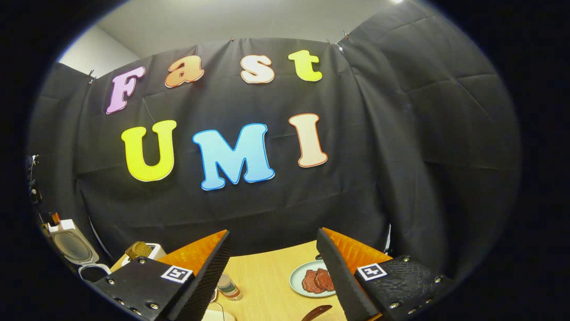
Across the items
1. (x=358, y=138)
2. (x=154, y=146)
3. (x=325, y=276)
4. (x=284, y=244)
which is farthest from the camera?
(x=358, y=138)

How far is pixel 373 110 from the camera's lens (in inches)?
37.50

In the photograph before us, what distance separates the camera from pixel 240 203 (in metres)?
0.746

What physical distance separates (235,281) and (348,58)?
1778 mm

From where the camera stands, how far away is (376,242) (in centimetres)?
91.6

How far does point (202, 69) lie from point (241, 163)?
2.208 ft

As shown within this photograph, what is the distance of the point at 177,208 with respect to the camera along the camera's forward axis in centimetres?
65.7

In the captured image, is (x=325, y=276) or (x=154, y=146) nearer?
(x=325, y=276)

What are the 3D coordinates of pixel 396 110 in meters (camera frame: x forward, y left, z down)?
(0.821, -0.695, -0.352)

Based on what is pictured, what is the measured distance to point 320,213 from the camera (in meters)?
0.837

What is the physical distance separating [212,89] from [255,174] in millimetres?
561

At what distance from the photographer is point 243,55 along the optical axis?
2.714 ft

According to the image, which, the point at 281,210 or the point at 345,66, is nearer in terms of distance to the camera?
the point at 281,210

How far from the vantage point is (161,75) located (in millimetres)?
643

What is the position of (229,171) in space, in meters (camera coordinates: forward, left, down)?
(0.745, 0.257, 0.058)

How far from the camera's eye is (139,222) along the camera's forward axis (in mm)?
554

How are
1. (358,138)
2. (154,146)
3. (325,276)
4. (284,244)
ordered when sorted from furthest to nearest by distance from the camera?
(358,138) > (284,244) > (154,146) > (325,276)

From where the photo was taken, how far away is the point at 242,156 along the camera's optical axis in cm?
76.6

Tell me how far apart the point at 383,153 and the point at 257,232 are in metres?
0.867

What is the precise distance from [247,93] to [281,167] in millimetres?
477

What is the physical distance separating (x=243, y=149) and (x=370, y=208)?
2.819 ft

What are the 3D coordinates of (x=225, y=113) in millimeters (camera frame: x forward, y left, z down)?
(767, 292, -267)

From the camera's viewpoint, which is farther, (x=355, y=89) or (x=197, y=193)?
(x=355, y=89)
